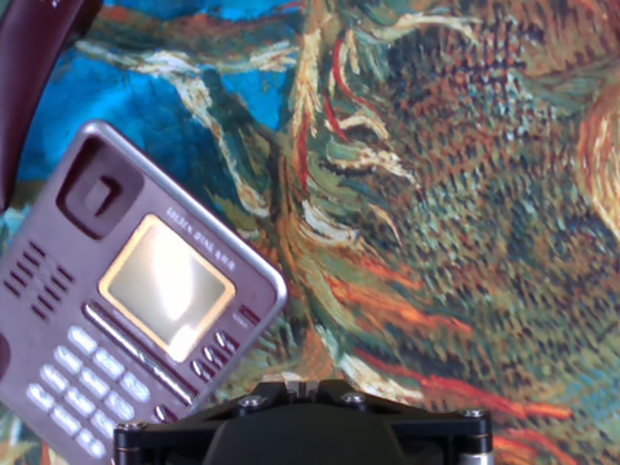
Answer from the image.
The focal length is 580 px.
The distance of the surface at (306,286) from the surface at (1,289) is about 208 millimeters.
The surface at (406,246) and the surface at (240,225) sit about 120 millimeters from each other.
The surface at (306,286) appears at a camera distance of 419 millimeters.
